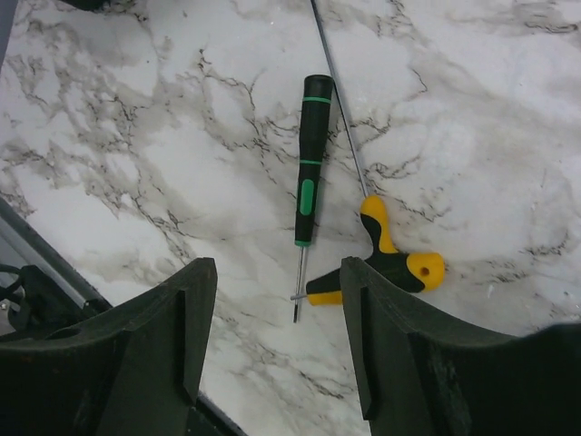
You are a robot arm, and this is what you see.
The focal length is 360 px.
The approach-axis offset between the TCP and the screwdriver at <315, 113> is 3.7 inches.
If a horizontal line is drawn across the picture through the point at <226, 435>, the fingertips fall above it.
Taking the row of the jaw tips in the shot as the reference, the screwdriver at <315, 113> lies above it.
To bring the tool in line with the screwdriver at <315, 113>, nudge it right.
